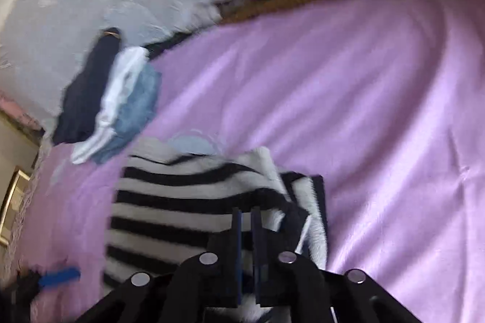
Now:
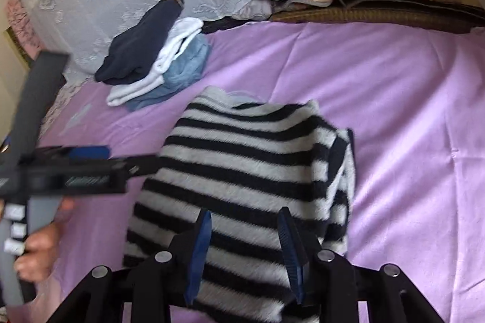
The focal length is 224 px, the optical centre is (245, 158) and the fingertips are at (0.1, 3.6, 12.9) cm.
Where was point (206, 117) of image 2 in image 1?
[138, 186]
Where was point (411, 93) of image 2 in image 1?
[400, 92]
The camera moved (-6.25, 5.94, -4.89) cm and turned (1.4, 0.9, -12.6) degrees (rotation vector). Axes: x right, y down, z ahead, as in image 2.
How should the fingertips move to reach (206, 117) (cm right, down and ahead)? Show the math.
In image 1: (138, 186)
Lens distortion: too large to triangulate
Depth: about 25.3 cm
Right of the camera: about -4.6 cm
Down from the camera: about -4.8 cm
Offset = (right, down, depth) - fingertips = (-4.6, -4.8, 25.3) - (0.1, 3.6, 12.9) = (-4.7, -8.4, 12.4) cm
Would closing now pinch that exact spot? no
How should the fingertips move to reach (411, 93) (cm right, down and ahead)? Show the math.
In image 1: (400, 92)
Lens distortion: too large to triangulate
Depth: about 22.4 cm
Right of the camera: about 21.6 cm
Down from the camera: about -8.5 cm
Offset = (right, down, depth) - fingertips = (21.6, -8.5, 22.4) - (0.1, 3.6, 12.9) = (21.5, -12.1, 9.5) cm
Would closing now pinch that exact spot? no
